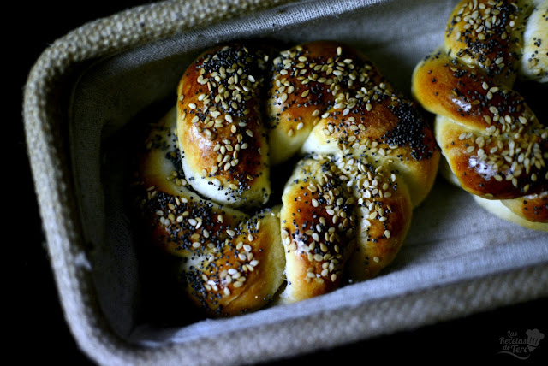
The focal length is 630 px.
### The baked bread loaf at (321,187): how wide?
10.0cm

